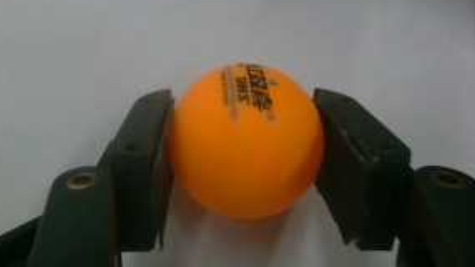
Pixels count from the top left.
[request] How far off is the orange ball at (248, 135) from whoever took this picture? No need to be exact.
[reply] around 3 inches
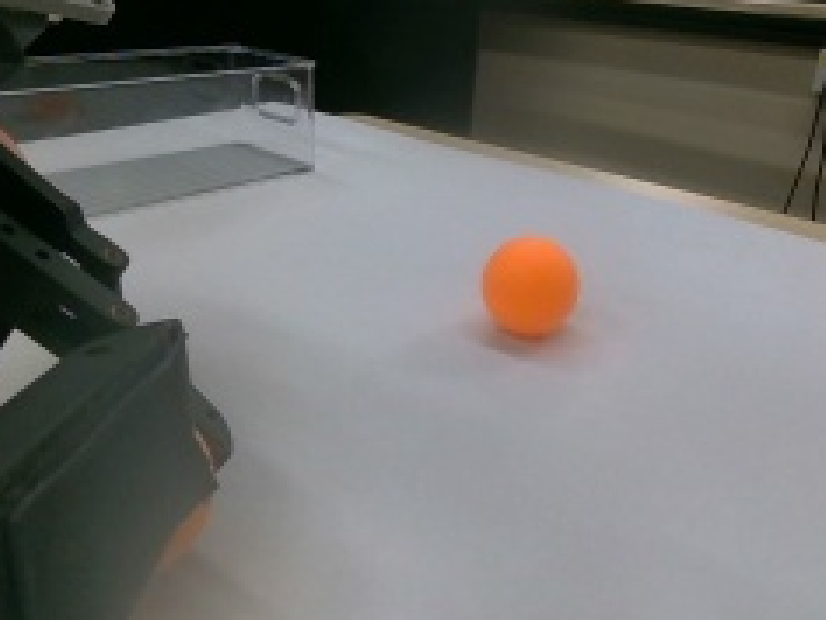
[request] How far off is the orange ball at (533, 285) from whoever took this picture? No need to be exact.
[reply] around 12 inches
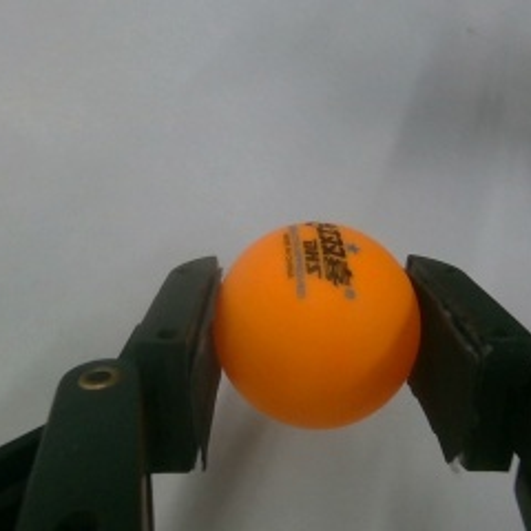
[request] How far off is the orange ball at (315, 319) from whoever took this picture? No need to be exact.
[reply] around 3 inches
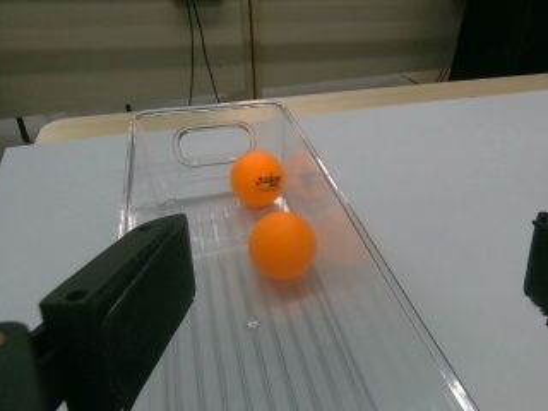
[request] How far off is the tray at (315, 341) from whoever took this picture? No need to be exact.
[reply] around 8 inches
